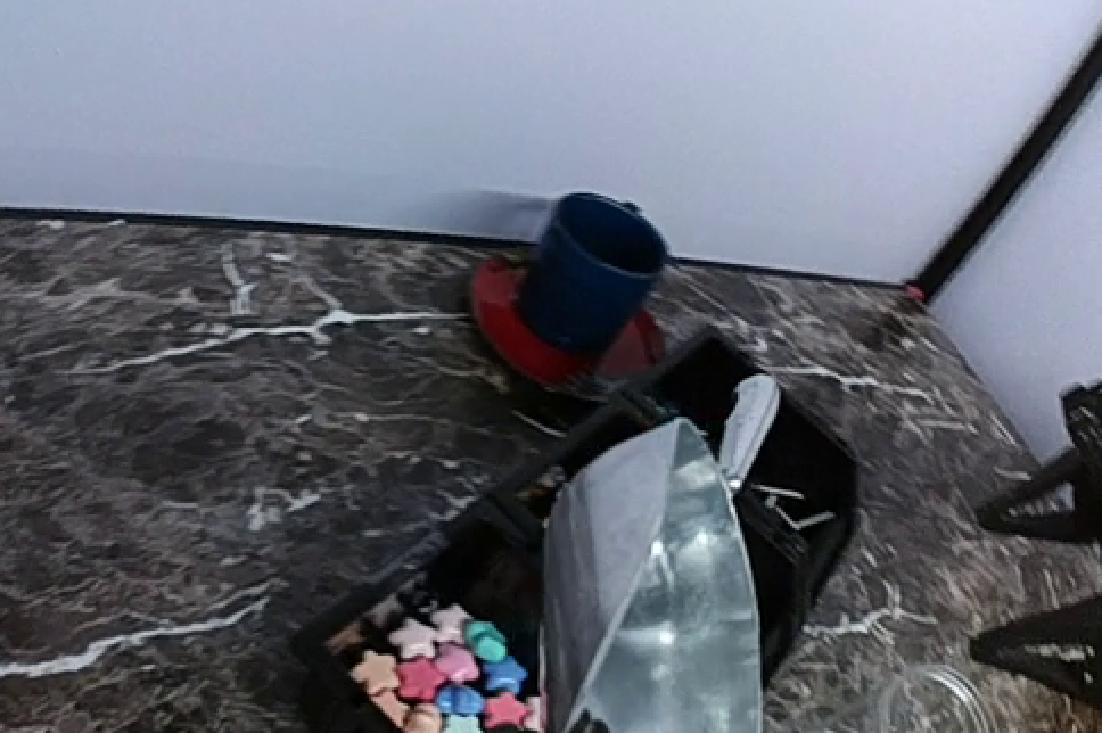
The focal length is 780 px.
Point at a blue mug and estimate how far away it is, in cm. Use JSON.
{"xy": [588, 297], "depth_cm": 52.4}
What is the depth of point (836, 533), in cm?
48.6
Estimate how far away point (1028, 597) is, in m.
0.584
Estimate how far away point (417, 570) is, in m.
0.315
